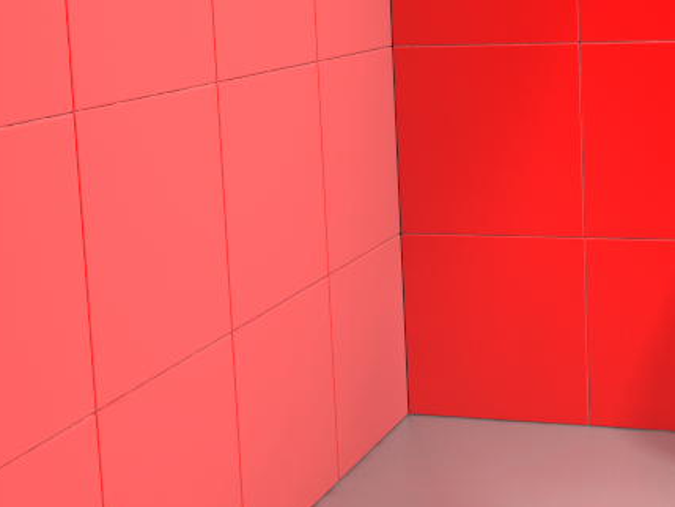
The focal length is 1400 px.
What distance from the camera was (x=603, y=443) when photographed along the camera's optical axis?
352 cm

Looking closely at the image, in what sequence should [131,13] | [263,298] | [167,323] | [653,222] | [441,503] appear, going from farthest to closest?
[653,222], [441,503], [263,298], [167,323], [131,13]

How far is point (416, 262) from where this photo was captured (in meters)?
3.73

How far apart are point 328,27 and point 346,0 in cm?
14

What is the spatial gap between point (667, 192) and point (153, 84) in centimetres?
149

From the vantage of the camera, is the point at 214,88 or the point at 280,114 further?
the point at 280,114

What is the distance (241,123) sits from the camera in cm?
284

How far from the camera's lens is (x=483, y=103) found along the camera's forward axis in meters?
3.57

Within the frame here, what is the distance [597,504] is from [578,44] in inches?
44.3

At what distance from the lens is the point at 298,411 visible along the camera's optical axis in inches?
124

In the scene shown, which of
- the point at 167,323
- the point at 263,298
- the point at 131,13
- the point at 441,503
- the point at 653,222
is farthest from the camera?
the point at 653,222

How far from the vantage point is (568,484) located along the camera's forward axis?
129 inches

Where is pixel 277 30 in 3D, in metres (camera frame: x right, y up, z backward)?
(-0.13, 0.48, -2.98)

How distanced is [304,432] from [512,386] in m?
0.75

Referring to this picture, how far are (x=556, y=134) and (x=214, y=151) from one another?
1117 mm

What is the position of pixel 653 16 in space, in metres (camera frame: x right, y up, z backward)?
(0.78, 0.58, -3.36)

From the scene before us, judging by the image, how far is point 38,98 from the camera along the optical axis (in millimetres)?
2187

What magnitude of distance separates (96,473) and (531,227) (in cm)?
156

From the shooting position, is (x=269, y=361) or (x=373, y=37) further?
(x=373, y=37)

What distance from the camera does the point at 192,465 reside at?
2.70m

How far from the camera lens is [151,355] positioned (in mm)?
2543

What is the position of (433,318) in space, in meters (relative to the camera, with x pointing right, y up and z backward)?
(0.26, -0.17, -3.75)
